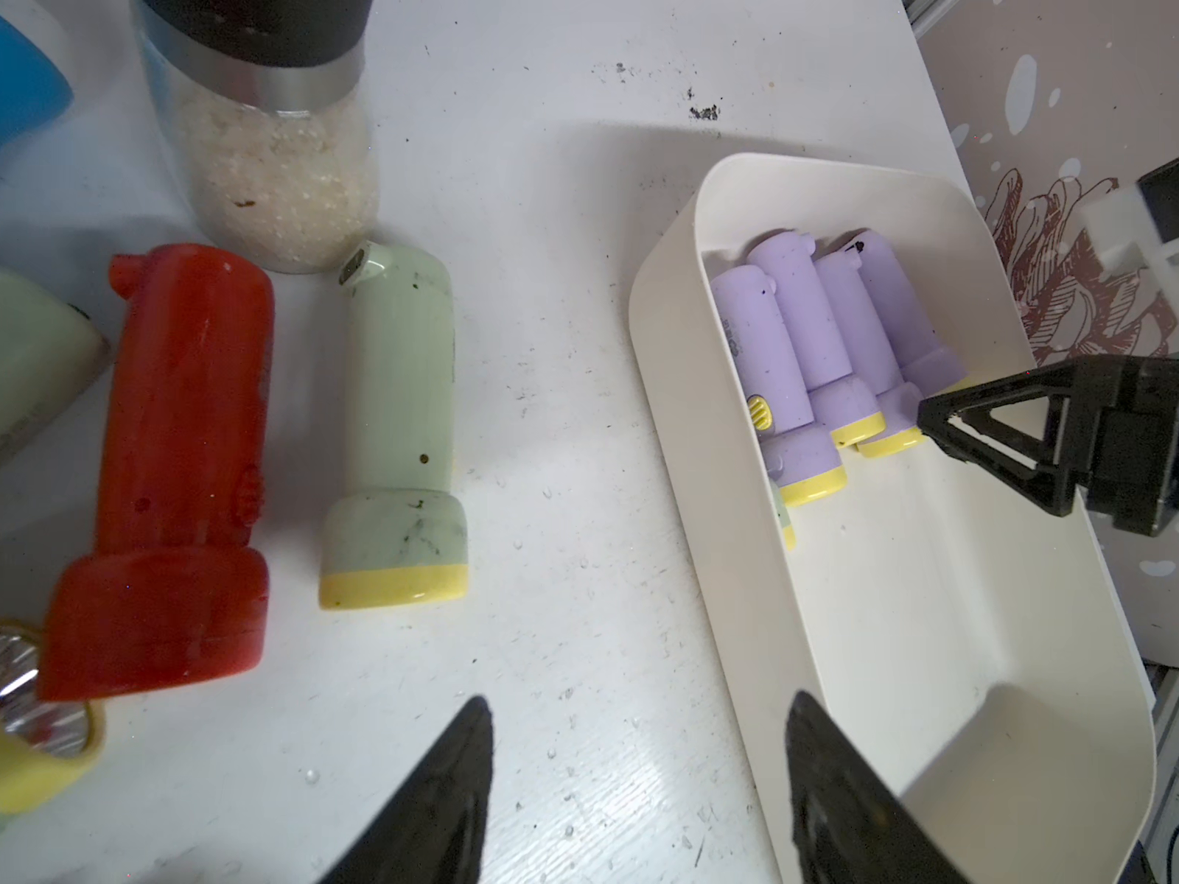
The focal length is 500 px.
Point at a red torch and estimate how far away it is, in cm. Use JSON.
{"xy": [177, 458], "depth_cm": 13.8}
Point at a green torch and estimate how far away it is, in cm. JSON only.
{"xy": [399, 429], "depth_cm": 16.6}
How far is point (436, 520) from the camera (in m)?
0.16
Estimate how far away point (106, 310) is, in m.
0.16
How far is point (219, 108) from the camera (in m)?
0.13
